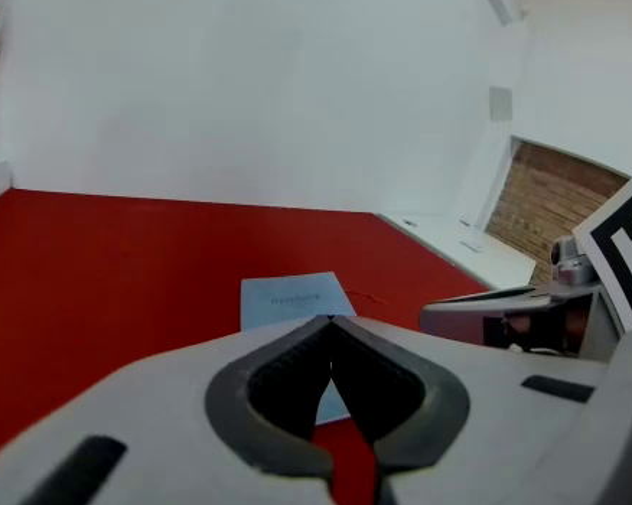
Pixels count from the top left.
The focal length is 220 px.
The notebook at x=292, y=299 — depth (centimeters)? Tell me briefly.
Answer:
31.4 centimetres.
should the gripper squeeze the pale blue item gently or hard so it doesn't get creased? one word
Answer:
gently
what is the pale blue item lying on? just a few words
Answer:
the red surface
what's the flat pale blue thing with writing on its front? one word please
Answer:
notebook
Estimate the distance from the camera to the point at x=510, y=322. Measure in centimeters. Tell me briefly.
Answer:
Depth: 10.3 centimetres.
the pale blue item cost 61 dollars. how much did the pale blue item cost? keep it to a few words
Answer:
61 dollars
